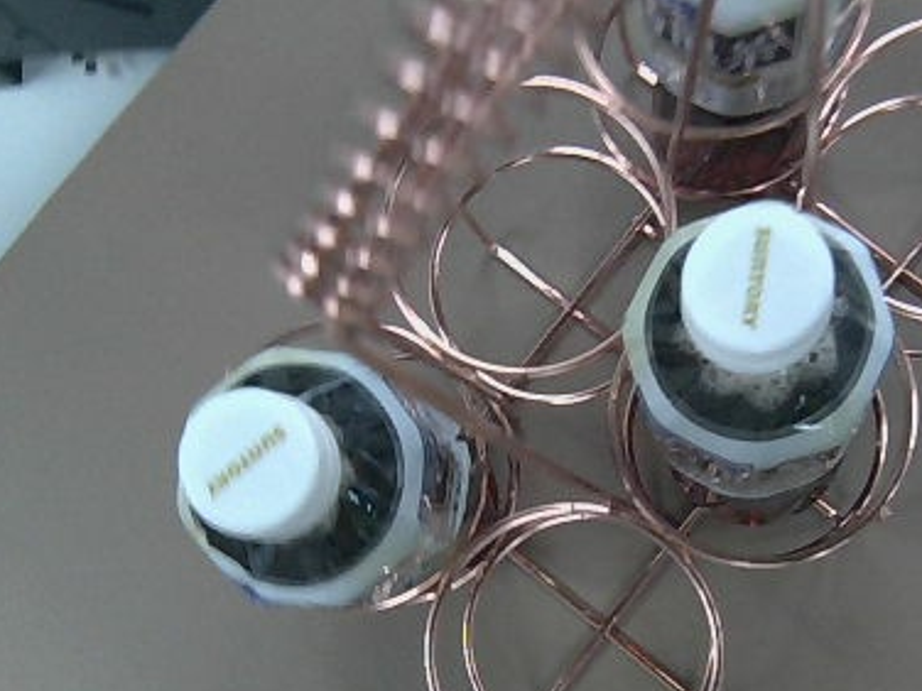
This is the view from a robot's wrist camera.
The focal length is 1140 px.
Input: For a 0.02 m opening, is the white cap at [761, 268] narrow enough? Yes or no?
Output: No
